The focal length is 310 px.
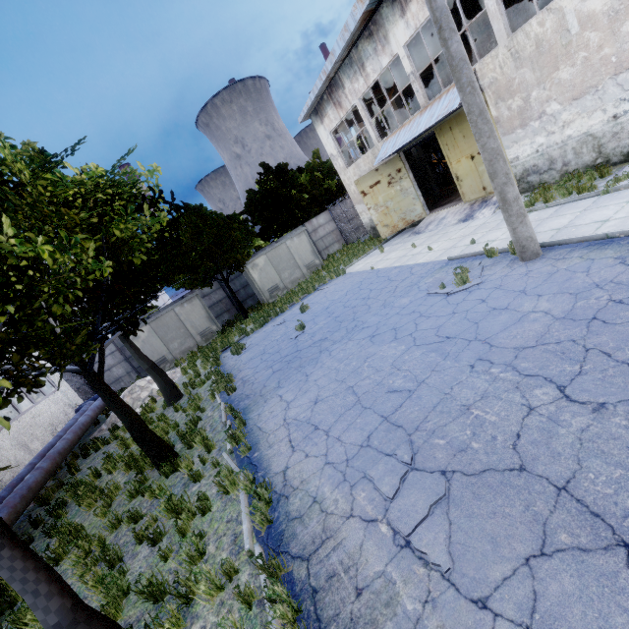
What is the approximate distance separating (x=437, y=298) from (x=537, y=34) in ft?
31.5

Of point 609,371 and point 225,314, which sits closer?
point 609,371

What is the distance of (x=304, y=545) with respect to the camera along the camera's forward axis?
13.4 feet

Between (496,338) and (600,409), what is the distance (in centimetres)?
223

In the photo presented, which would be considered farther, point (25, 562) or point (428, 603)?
point (25, 562)

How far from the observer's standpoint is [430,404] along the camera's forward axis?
16.9 ft

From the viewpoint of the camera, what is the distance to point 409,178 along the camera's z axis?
59.4ft

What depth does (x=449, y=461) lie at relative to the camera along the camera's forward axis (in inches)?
159

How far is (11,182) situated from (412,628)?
935 centimetres

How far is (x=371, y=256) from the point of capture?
1909 cm

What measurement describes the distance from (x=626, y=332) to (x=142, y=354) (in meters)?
14.2

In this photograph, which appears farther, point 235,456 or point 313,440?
point 235,456

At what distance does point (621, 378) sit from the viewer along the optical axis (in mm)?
3814

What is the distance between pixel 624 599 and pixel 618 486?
942 mm

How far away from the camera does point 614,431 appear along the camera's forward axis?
3.33 m

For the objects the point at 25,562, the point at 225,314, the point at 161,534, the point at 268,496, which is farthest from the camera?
the point at 225,314

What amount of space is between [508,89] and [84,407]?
24274 millimetres

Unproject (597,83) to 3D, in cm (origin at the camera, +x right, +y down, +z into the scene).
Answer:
(875, -716, 973)

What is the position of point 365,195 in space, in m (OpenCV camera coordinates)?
(3.02, -7.12, 18.75)

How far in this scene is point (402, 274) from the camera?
485 inches

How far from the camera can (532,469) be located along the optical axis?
3439 millimetres

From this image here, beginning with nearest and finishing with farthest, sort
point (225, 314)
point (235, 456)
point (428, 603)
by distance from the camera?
1. point (428, 603)
2. point (235, 456)
3. point (225, 314)

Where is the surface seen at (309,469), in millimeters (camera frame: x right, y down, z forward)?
(-91, 2615, 5312)
